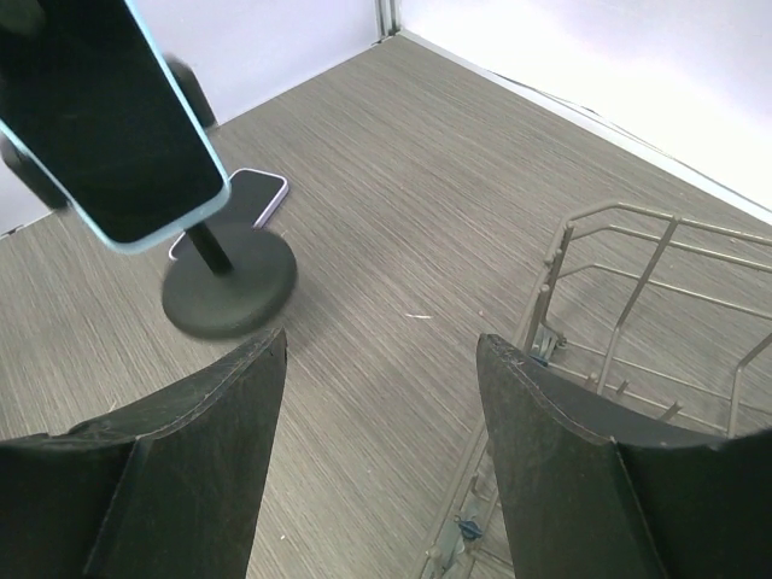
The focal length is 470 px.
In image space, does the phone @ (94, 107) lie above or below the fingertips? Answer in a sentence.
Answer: The phone @ (94, 107) appears above the fingertips in the picture.
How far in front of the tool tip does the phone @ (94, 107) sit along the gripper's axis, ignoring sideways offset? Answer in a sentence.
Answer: The remaining forward travel before the fingers are even with the phone @ (94, 107) is 11.2 centimetres.
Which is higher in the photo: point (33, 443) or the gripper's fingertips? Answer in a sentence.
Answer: The gripper's fingertips are higher in the photo.
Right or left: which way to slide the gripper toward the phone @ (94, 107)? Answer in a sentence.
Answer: Relative to the gripper, the phone @ (94, 107) is on the left.
